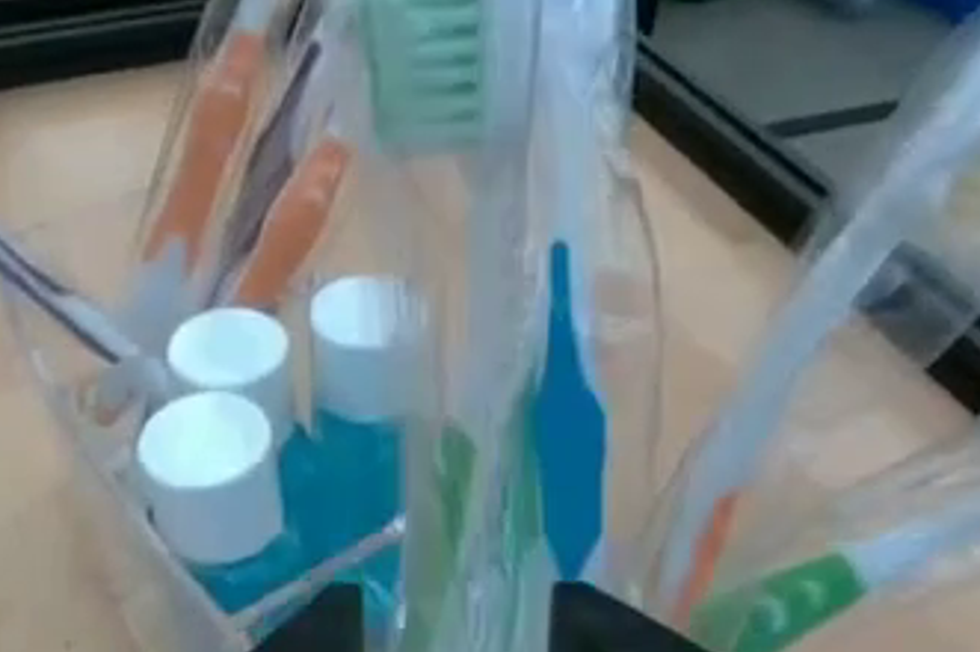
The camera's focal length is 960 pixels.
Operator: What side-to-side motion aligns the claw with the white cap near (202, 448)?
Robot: I'd say 3.7 centimeters to the left.
